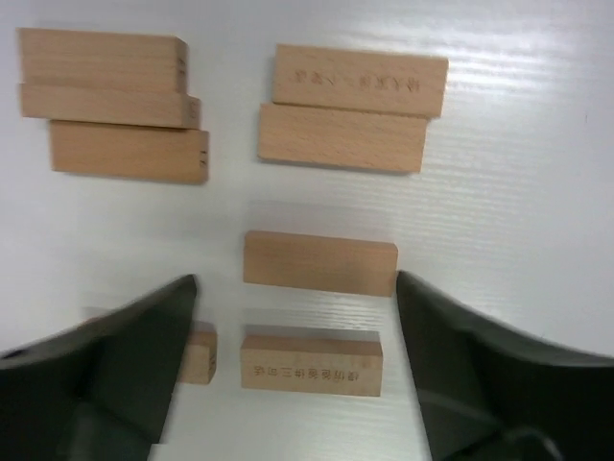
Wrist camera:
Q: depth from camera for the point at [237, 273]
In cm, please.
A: 21 cm.
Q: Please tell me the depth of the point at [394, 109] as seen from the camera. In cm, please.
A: 17 cm.
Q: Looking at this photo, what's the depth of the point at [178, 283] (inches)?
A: 5 in.
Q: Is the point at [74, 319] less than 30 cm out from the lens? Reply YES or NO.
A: YES.
